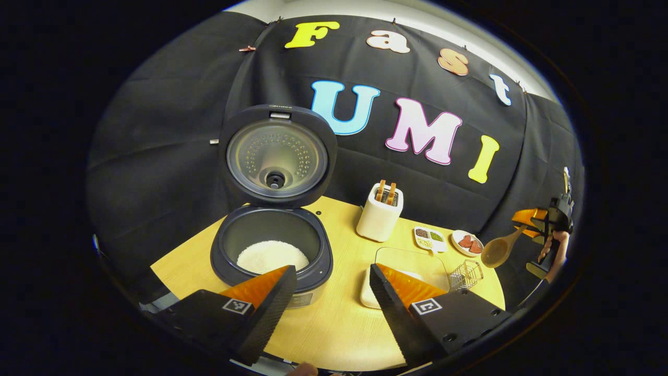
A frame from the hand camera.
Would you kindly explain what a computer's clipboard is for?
It temporarily holds copied or cut data so that it can be pasted elsewhere.

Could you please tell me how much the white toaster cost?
Can't tell from the photo.

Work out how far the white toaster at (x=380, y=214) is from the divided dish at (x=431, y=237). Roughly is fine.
approx 31 centimeters

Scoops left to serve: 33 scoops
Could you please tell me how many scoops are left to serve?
There are 33 scoops left to serve.

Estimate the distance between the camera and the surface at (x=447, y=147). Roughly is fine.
Estimated at 65 centimeters.

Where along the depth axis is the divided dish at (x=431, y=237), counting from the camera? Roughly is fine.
The camera is 60 centimeters from the divided dish at (x=431, y=237).

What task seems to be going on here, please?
Preparing food, possibly serving rice.

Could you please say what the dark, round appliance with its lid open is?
It looks like a rice cooker.

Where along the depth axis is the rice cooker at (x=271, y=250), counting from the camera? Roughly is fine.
It's about 35 centimeters away.

